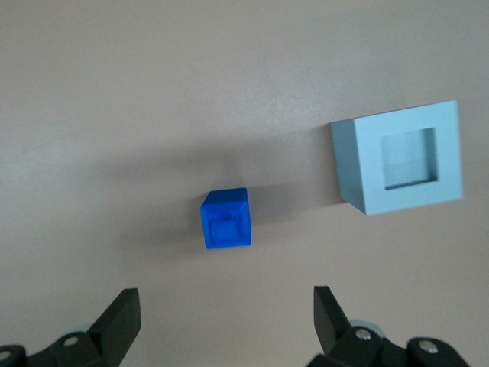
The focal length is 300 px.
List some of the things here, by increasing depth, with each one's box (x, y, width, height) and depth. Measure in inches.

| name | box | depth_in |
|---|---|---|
| light blue box | [331, 101, 132, 114] | 10.7 |
| blue cube | [200, 188, 51, 61] | 10.9 |

